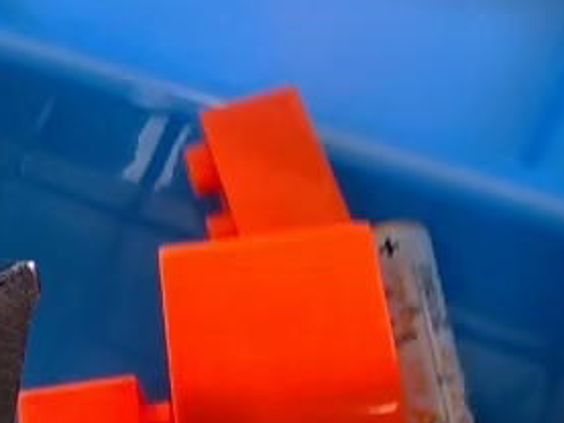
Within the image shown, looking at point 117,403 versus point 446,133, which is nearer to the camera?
point 117,403

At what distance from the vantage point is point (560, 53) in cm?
13.2

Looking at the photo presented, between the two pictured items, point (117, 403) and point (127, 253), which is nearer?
point (117, 403)

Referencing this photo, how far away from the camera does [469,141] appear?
0.514 ft

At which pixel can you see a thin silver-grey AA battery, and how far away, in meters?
(432, 367), 0.133 meters

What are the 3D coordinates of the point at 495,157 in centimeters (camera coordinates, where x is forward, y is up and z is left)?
(15.8, 1.0, -4.0)

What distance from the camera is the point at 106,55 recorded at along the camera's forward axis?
17.4 centimetres

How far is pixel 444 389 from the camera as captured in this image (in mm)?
131

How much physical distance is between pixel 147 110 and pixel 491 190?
2.87 inches

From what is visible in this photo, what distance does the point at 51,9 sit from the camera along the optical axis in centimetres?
16.6

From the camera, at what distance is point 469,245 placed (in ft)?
0.52

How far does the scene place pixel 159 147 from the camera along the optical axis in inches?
6.63

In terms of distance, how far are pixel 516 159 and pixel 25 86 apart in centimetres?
10.4

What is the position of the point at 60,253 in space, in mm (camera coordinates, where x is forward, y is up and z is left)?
(157, -8, 44)

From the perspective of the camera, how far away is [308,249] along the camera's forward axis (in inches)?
4.81

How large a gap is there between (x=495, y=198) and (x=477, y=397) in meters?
0.04

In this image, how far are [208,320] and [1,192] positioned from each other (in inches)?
2.78
